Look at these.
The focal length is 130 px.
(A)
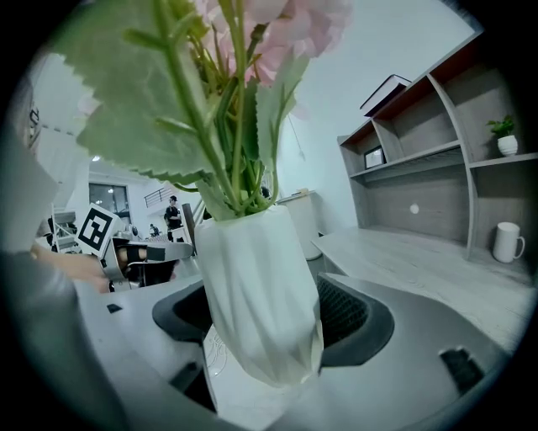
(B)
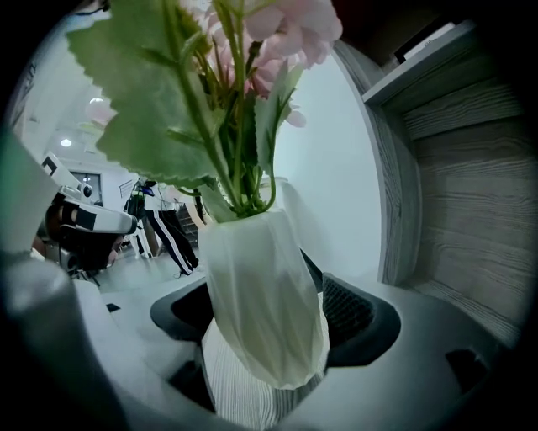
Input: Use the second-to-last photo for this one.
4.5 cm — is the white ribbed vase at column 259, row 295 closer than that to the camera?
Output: No
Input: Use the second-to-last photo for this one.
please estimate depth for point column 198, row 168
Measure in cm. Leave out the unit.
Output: 6.4
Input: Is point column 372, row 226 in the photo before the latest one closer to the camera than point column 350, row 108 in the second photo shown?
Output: No
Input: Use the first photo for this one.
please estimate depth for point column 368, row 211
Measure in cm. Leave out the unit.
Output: 71.9
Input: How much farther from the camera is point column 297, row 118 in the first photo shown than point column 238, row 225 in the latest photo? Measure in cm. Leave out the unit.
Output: 138.9
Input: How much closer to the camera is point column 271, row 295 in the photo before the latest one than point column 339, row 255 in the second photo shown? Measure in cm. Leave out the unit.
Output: 46.3
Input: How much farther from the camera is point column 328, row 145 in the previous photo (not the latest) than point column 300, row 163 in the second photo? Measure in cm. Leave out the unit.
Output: 25.6
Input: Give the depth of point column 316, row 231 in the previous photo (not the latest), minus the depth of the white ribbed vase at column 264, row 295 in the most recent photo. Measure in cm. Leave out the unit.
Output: 133.0
